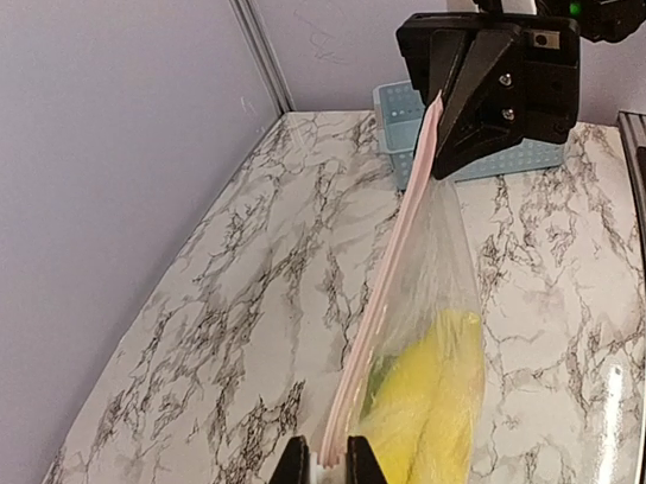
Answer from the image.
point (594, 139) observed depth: 562 mm
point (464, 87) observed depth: 163 mm
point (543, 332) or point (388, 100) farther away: point (388, 100)
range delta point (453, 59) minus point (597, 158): -363 mm
